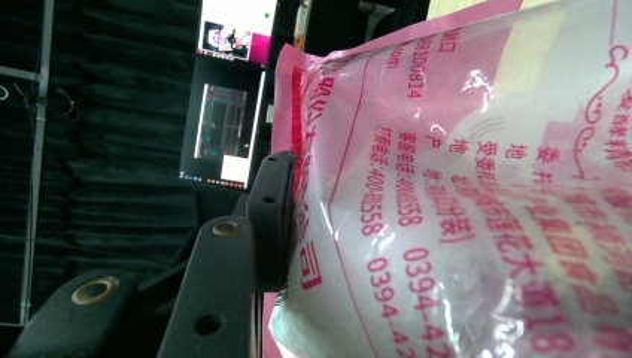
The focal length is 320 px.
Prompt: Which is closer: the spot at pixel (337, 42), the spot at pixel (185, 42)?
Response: spot at pixel (337, 42)

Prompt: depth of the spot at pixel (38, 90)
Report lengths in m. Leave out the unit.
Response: 1.76

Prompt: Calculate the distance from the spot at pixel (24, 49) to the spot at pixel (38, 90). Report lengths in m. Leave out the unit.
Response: 0.21

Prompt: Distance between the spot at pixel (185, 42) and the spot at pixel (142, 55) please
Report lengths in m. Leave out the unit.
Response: 0.25

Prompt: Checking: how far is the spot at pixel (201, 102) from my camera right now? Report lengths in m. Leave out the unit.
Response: 1.56

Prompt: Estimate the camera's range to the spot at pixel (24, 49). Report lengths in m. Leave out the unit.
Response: 1.73

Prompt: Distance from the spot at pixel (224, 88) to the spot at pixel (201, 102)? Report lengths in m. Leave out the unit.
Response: 0.13

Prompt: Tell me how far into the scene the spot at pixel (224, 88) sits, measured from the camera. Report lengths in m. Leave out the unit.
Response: 1.56

